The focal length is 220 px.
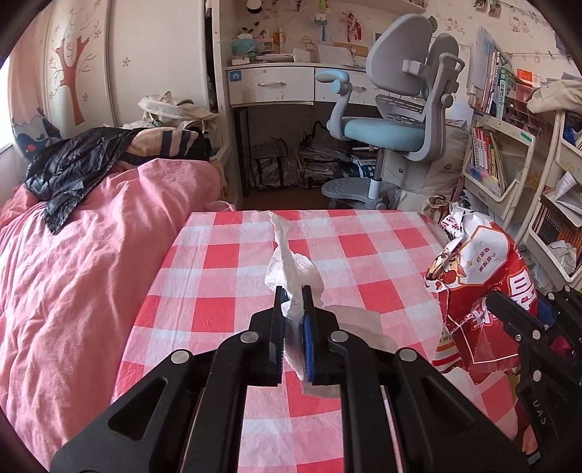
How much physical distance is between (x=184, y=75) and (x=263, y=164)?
28.72 inches

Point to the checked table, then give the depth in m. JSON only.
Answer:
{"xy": [226, 254], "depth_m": 0.354}

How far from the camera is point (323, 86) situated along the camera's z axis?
89.7 centimetres

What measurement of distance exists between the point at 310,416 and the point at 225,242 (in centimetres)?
29.7

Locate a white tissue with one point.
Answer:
[287,265]

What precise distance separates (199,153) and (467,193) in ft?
3.554

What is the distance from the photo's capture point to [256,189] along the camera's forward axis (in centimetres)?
142.3

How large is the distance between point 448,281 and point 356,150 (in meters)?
1.500

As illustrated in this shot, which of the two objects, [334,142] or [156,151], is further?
[334,142]

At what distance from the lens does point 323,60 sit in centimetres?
111.8

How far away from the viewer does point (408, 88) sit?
0.507 meters

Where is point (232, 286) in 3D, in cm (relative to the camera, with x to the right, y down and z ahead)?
(-8.1, 7.1, 30.4)

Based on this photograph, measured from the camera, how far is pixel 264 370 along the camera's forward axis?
0.219ft

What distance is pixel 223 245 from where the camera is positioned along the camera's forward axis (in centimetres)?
37.0

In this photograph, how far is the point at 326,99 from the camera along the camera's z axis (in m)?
0.939

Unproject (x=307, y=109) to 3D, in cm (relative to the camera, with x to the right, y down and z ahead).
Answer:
(12.7, -90.1, 141.1)

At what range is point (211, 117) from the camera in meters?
0.830

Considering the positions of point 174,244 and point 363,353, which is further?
point 174,244

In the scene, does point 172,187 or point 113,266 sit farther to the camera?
point 172,187
